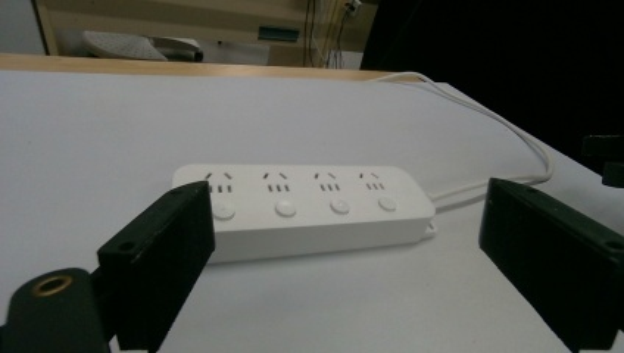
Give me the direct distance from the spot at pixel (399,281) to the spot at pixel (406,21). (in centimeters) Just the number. 139.3
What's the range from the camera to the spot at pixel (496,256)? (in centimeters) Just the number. 9.2
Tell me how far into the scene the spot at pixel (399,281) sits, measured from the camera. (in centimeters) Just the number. 23.5
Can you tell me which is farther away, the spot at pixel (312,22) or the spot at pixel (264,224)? spot at pixel (312,22)
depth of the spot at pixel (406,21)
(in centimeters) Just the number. 136.2
